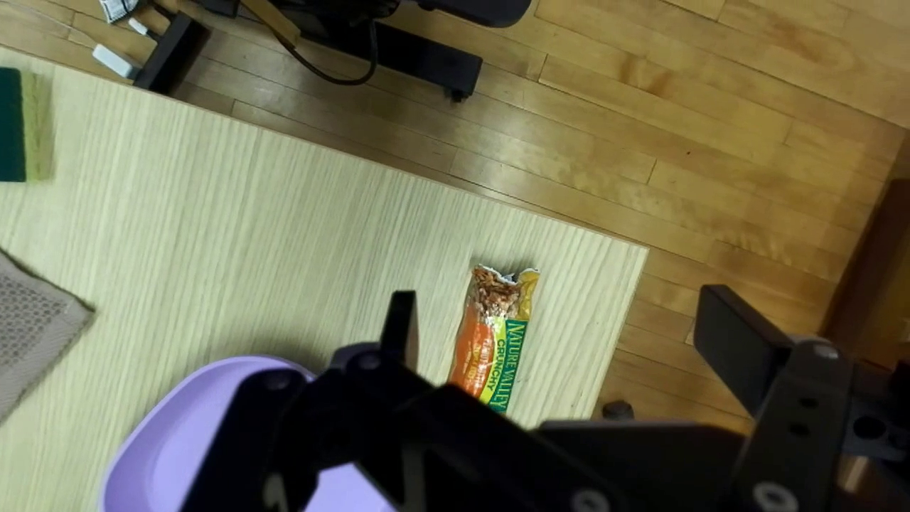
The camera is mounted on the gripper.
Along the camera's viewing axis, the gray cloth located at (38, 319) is 35.0 cm out.
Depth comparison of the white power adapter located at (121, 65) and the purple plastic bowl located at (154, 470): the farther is the white power adapter.
